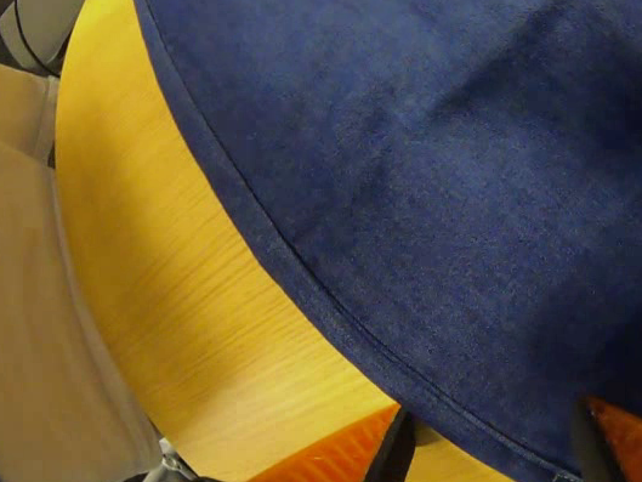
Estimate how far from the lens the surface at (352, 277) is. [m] 0.141 meters
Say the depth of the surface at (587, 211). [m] 0.104 meters
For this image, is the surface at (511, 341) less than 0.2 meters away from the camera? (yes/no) yes
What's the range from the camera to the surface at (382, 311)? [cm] 13.5 centimeters
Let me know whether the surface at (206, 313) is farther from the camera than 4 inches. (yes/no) yes
